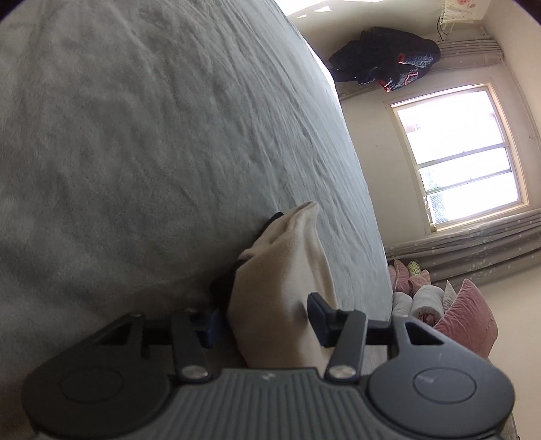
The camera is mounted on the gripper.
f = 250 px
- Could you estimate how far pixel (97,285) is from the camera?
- 8.5 centimetres
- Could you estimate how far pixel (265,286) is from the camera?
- 13.4 centimetres
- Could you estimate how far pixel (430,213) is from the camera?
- 228.0 centimetres
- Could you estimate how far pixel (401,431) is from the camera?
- 3.9 centimetres
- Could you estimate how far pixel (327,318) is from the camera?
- 11.0 centimetres
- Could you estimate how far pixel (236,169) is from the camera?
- 19.8 centimetres
